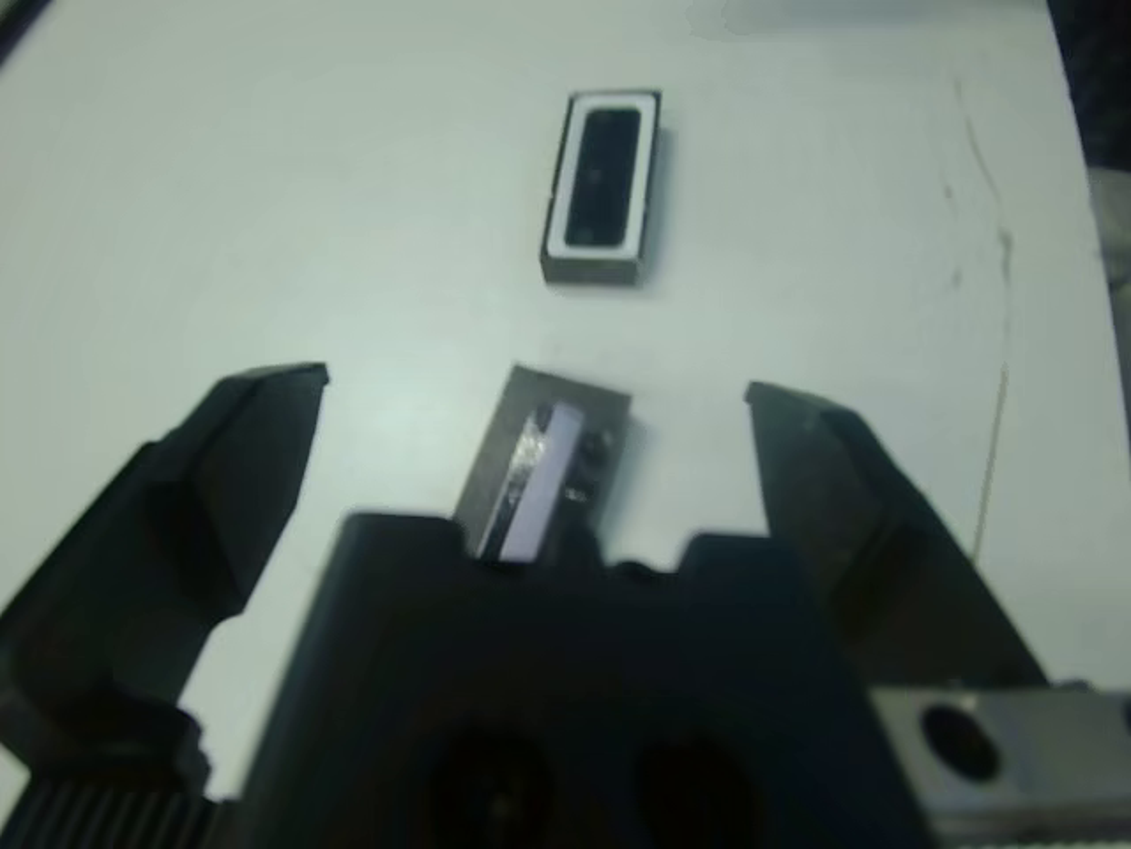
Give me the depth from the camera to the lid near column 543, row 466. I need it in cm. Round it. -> 21 centimeters
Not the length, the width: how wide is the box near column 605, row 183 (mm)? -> 47 millimeters
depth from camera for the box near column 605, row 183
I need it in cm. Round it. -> 25 centimeters
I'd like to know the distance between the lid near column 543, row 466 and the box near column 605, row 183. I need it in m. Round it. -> 0.14 meters
